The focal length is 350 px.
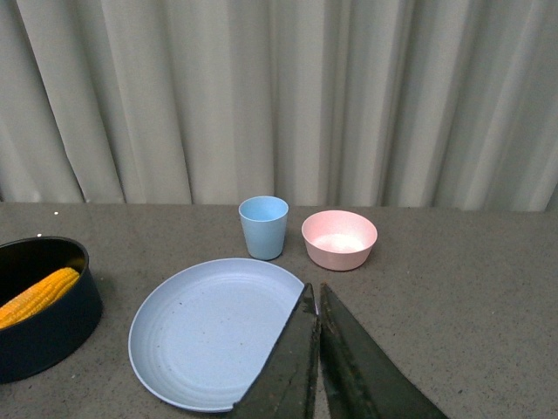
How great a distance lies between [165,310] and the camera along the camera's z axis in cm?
45.2

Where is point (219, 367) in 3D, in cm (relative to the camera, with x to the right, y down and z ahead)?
(-6.8, 17.4, 39.0)

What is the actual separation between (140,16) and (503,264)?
0.691 metres

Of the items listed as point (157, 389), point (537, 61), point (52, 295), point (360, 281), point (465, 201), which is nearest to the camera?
point (157, 389)

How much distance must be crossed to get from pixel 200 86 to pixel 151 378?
0.463 meters

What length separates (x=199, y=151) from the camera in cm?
67.4

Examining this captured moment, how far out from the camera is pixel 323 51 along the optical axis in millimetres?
562

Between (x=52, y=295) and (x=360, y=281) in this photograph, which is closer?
(x=52, y=295)

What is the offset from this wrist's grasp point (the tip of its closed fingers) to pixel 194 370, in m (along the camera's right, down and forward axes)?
(-0.102, 0.153, 0.286)

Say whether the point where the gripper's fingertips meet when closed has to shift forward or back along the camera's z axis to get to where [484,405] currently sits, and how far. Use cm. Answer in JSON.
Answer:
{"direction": "forward", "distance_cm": 25.3}

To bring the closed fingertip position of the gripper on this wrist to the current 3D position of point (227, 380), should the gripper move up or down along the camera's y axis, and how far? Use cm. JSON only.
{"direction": "down", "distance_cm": 15.9}

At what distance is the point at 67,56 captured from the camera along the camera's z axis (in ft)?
1.847

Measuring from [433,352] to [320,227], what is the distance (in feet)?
0.866

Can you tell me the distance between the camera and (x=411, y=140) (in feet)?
2.175

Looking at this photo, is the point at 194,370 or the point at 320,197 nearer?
the point at 194,370

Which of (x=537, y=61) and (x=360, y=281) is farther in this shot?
(x=537, y=61)

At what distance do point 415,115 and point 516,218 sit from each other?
11.37 inches

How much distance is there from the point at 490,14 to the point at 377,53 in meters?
0.187

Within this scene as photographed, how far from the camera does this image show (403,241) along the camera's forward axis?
609 mm

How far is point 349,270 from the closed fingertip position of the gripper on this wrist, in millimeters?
454

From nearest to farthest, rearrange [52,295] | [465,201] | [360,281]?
[52,295] < [360,281] < [465,201]

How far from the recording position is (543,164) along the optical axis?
650mm

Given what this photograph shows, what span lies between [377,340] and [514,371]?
0.497 feet

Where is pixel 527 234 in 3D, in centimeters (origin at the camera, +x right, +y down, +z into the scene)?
(45.3, 3.8, 62.9)

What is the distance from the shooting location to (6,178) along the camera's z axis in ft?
2.299

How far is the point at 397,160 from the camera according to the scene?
70.1 cm

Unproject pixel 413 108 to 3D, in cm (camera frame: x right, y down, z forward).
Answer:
(24.8, -19.4, 63.8)
